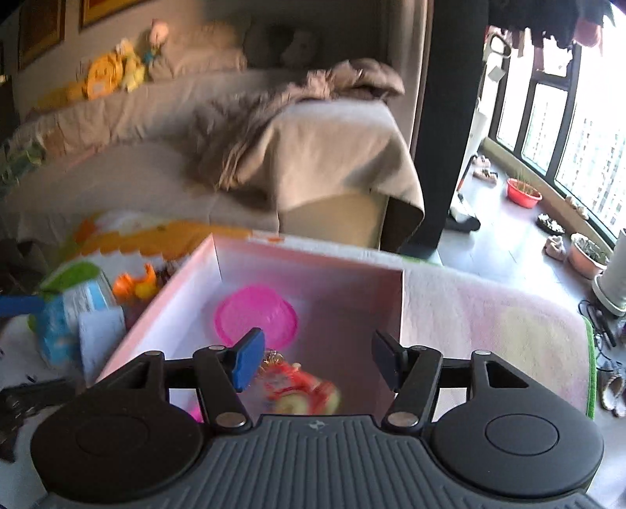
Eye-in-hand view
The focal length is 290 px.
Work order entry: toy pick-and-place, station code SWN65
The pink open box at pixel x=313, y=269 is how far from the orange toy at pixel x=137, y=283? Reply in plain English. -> My estimate is 19.2 centimetres.
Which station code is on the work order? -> The station code is SWN65.
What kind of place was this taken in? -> It's a home living area next to a bright, windowed balcony space.
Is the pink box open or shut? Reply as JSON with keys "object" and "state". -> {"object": "pink box", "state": "open"}
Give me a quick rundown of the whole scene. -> A black two-fingered gripper is over an open pink box holding a bright pink round item and a red toy-like object, on a colorful printed cover. Behind it is a sofa draped in beige fabric with yellow toys along the back. On the right, a tiled area by large windows has potted plants, shoes and hanging laundry.
